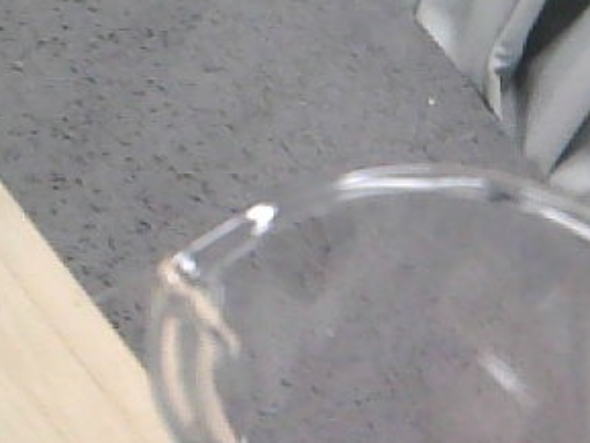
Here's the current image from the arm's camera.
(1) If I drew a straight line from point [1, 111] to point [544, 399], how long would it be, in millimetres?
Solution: About 290mm, straight-line.
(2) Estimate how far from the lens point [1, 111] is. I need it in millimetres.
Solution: About 365mm from the camera.
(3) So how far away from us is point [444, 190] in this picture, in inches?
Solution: It's about 4.1in away.
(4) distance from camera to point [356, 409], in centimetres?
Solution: About 12.4cm from the camera.
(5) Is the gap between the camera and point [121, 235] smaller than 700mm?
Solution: Yes.
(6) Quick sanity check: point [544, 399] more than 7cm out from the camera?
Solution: Yes.
